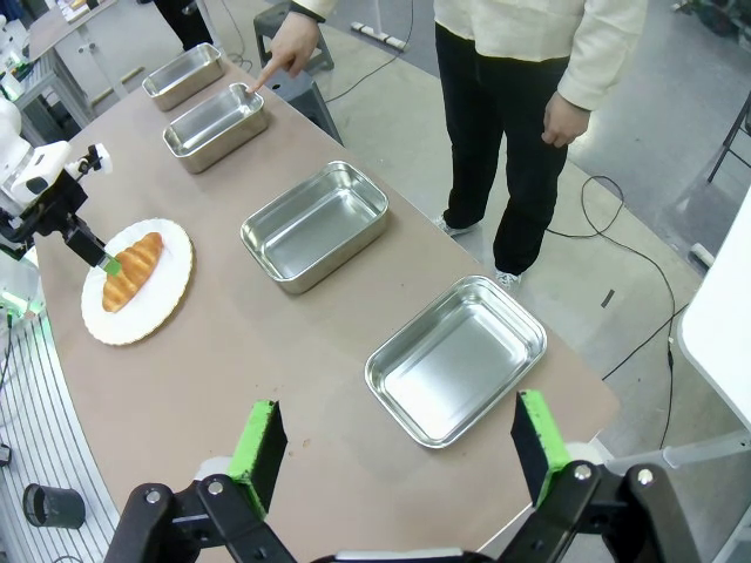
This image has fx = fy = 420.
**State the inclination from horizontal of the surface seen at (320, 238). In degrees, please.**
2

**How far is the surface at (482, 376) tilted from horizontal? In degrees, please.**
23

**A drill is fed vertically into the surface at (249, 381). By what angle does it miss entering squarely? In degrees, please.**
0

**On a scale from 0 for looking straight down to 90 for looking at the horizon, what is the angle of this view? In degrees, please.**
29

